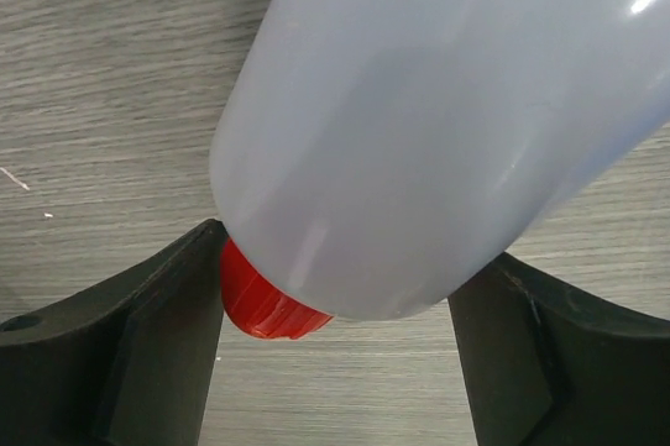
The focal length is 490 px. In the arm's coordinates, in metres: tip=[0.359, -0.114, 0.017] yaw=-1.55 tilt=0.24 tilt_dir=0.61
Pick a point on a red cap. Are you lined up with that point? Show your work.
Red cap: pixel (258, 304)
Where the gripper would land: (336, 230)
Gap right in the image ≈ -0.014 m
Gap up in the image ≈ 0.011 m, ignoring height (the point only appears below the landing spot because of the viewpoint)
Image right, in the arm's axes = (cos(yaw), sin(yaw)) = (cos(-1.55), sin(-1.55)) = (0.021, -1.000)
Image up, in the arm's axes = (-sin(yaw), cos(yaw)) = (1.000, 0.021)
Move = gap right × image right + gap up × image up = -0.014 × (0.021, -1.000) + 0.011 × (1.000, 0.021) = (0.011, 0.014) m
Target = tip + move = (0.359, -0.114) + (0.011, 0.014) = (0.370, -0.100) m
Distance to move = √(0.011² + 0.014²) = 0.018 m
Lined up (within 0.02 m)? 0.018 < 0.02, so yes
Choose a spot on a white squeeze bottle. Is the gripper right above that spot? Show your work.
White squeeze bottle: pixel (469, 83)
Where the gripper would land: (336, 230)
Gap right in the image ≈ 0.025 m
Gap up in the image ≈ 0.076 m
Image right, in the arm's axes = (cos(yaw), sin(yaw)) = (cos(-1.55), sin(-1.55)) = (0.021, -1.000)
Image up, in the arm's axes = (-sin(yaw), cos(yaw)) = (1.000, 0.021)
Move = gap right × image right + gap up × image up = 0.025 × (0.021, -1.000) + 0.076 × (1.000, 0.021) = (0.077, -0.023) m
Target = tip + move = (0.359, -0.114) + (0.077, -0.023) = (0.436, -0.137) m
Distance to move = √(0.077² + (-0.023)²) = 0.080 m
Lined up (within 0.02 m)? 0.080 ≥ 0.02, so no
